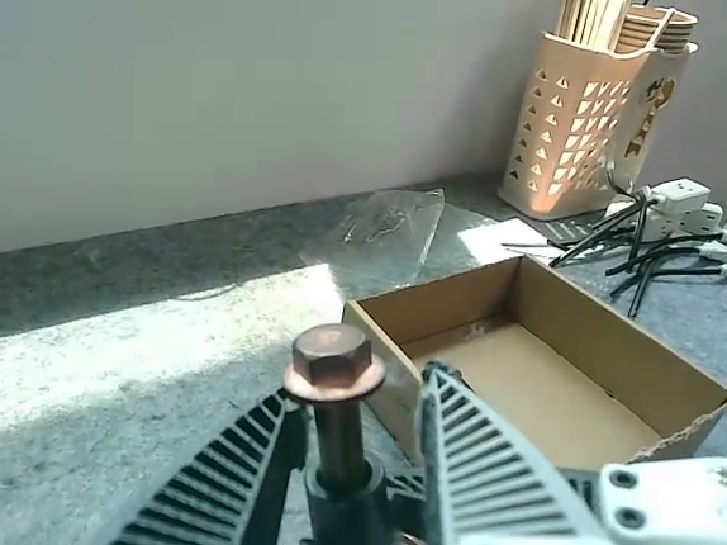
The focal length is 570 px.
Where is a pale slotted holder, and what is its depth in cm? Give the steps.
Location: (593, 102)
Edge pixels: (557, 216), (615, 53)
Apparent size = √((615 − 557)² + (216 − 53)²) = 173 px
Actual size ≈ 15.2 cm
Distance = focal length × actual size / apparent size = 570 × 15.2 / 173 = 50.1 cm
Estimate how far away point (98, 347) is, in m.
0.352
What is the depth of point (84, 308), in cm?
38.2
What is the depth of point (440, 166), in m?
0.613
